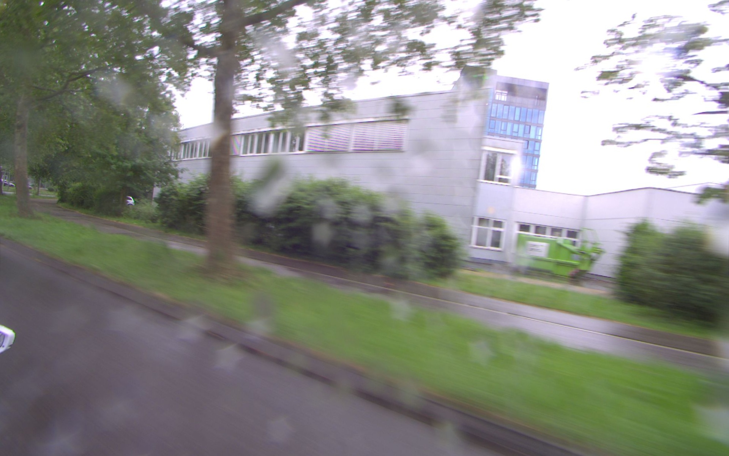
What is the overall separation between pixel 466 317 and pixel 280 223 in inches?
451

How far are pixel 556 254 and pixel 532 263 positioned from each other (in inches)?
67.7

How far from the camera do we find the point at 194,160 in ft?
129

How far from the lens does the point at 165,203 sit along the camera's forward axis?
23.6 m

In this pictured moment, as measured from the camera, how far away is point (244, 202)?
58.9ft

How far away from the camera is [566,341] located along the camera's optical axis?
7026 millimetres

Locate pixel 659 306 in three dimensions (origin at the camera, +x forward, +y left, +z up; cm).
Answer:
(974, -763, -171)

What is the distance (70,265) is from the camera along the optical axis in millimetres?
8162

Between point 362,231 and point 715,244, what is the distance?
33.0 feet

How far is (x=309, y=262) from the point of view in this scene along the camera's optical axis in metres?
15.0

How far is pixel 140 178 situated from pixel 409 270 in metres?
24.6

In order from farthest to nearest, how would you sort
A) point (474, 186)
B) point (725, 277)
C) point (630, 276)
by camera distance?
point (474, 186) > point (630, 276) > point (725, 277)

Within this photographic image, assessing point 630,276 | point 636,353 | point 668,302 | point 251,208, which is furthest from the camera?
point 251,208

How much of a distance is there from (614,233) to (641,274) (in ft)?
56.9

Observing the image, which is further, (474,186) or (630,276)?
(474,186)

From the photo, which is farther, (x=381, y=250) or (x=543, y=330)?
(x=381, y=250)

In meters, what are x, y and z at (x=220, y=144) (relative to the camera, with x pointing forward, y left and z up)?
(8.20, 3.19, 1.96)

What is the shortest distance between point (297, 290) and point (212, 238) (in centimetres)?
220

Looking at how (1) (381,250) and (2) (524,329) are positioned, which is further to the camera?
(1) (381,250)

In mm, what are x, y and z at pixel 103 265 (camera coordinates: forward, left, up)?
(8070, 5668, -560)

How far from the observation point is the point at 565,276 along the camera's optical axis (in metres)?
23.6

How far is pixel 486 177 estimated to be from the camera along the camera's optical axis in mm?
34217

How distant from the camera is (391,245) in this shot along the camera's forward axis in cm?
1353
